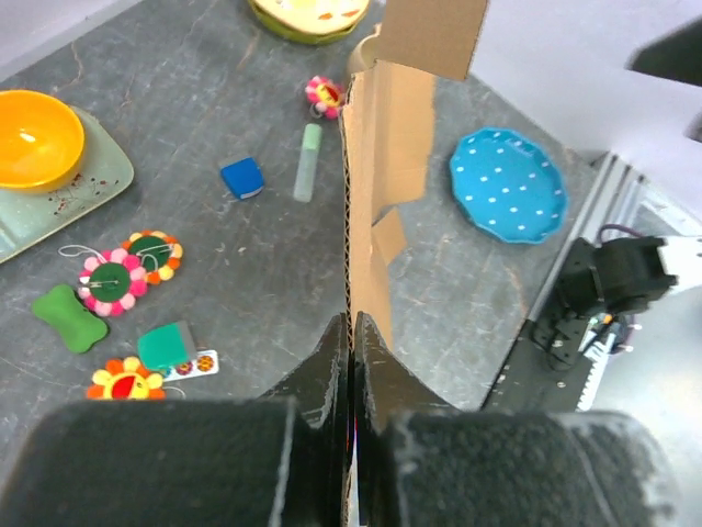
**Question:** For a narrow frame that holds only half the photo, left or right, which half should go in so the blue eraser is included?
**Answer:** left

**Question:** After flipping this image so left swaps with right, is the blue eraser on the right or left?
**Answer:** right

